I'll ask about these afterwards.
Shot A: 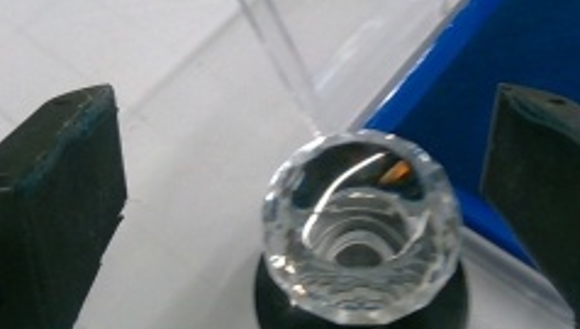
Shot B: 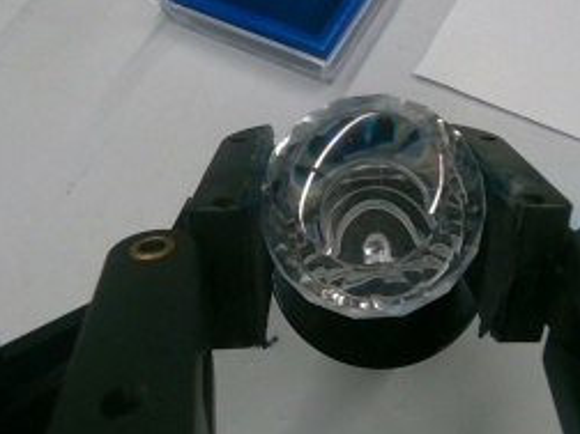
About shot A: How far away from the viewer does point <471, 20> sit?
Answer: 175mm or so.
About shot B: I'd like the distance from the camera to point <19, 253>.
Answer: 202mm, roughly.
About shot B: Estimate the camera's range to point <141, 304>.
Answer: 69mm from the camera.
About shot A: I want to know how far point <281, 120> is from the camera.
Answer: Depth: 183mm.
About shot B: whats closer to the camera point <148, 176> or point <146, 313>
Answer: Looks like point <146, 313>.
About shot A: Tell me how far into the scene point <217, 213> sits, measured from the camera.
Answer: Roughly 169mm.
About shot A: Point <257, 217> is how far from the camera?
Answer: Around 167mm.
